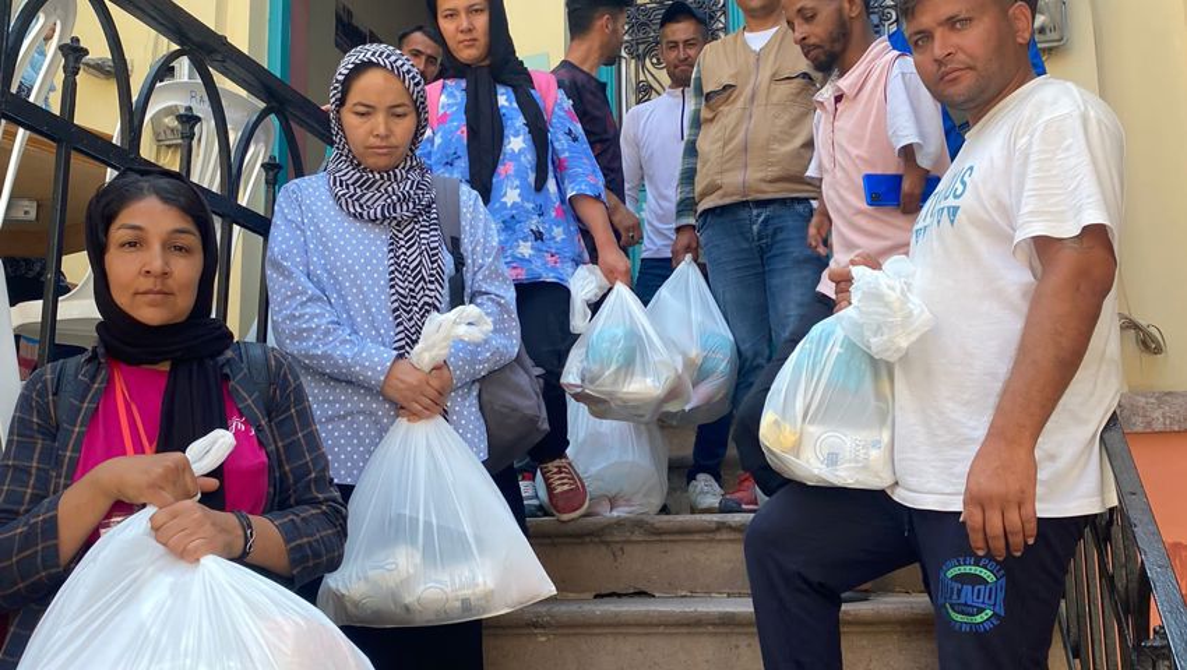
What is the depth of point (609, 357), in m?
3.51
